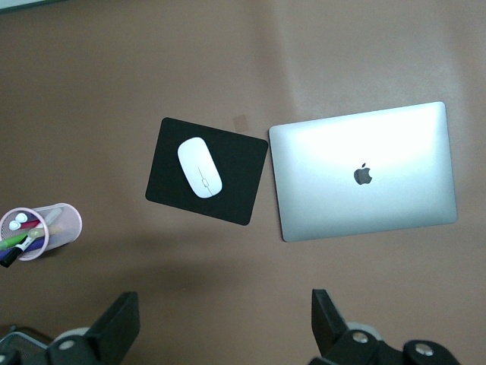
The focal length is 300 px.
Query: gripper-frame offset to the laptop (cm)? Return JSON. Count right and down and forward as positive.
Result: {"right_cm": 22.0, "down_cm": -5.4, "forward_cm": 35.6}
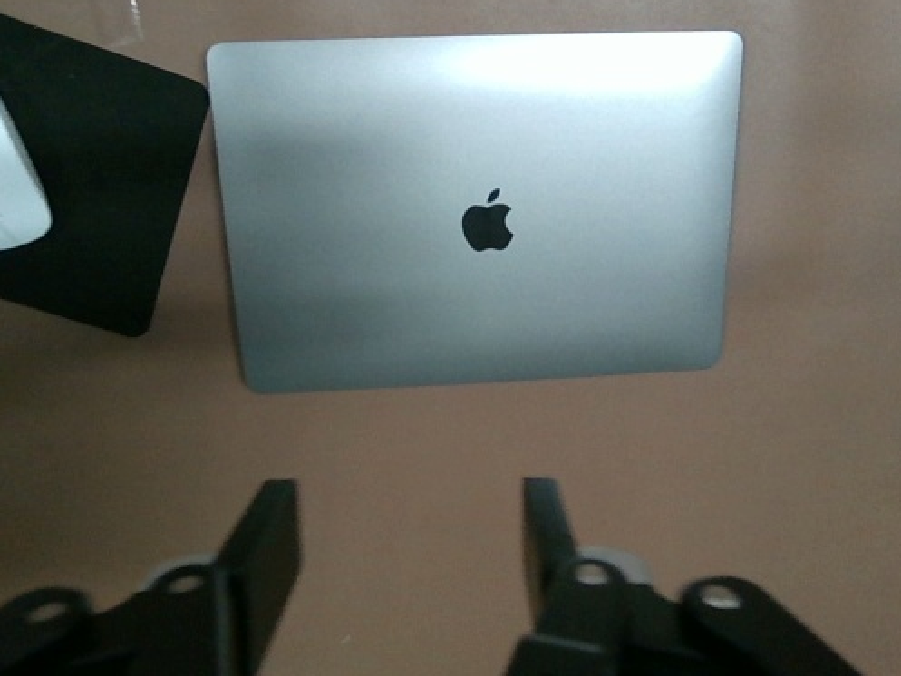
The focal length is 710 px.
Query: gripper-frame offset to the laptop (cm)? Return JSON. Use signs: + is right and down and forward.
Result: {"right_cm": 1.2, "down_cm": -6.3, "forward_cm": 25.7}
